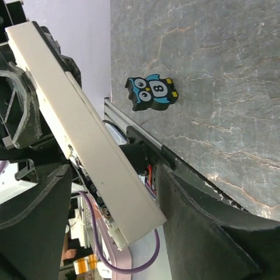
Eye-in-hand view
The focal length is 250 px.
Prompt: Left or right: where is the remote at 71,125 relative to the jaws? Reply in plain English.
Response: Horizontally, the remote at 71,125 is offset from the gripper to the left.

